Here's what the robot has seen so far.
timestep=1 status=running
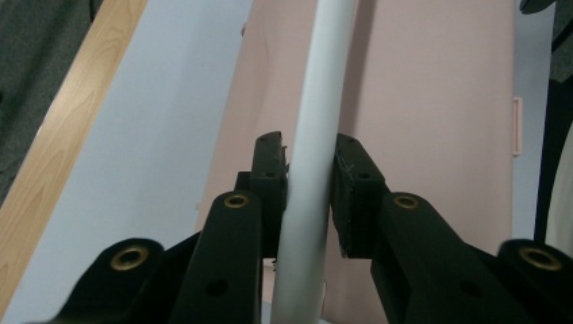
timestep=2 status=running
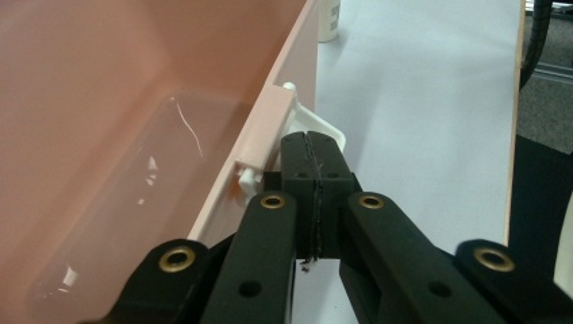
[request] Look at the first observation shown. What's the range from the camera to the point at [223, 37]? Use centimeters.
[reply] 36.8 centimetres
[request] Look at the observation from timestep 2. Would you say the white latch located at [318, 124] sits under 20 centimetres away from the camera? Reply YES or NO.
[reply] YES
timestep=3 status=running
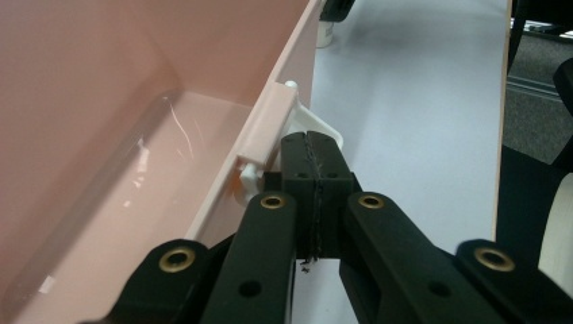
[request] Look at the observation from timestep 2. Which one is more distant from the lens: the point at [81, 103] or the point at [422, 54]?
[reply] The point at [422, 54]
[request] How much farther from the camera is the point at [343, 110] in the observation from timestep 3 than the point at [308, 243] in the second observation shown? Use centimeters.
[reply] 17.7 centimetres
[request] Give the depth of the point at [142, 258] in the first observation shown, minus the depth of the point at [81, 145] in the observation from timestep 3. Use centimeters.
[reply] -15.9 centimetres
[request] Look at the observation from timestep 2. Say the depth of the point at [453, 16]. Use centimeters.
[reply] 31.1 centimetres
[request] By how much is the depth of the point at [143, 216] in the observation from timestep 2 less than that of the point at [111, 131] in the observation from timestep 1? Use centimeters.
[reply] 13.0 centimetres
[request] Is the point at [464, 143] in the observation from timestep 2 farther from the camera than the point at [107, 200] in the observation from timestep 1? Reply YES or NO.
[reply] NO
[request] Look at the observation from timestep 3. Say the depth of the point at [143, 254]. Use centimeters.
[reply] 19.7 centimetres
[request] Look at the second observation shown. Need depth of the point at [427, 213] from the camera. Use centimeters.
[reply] 20.4 centimetres
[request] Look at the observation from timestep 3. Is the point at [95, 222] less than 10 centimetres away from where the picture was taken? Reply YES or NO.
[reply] NO
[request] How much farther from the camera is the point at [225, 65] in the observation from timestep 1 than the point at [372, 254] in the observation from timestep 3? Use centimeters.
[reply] 29.7 centimetres
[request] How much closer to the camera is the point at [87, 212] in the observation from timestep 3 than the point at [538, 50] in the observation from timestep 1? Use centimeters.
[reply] 13.2 centimetres
